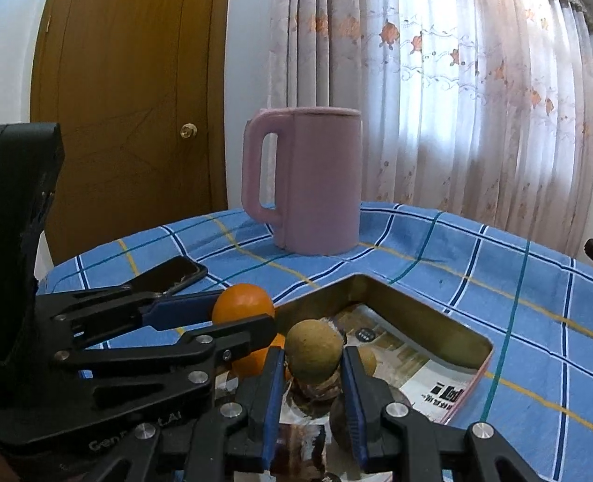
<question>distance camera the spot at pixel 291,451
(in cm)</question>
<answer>11.8 cm.</answer>
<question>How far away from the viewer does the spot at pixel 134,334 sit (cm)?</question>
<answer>23.5 cm.</answer>
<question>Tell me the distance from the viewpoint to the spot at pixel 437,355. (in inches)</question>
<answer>8.5 in.</answer>
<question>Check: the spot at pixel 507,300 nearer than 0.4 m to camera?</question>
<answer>Yes.</answer>
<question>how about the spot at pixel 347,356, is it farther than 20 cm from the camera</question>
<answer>No.</answer>
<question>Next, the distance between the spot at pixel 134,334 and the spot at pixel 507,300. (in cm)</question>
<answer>43.0 cm.</answer>
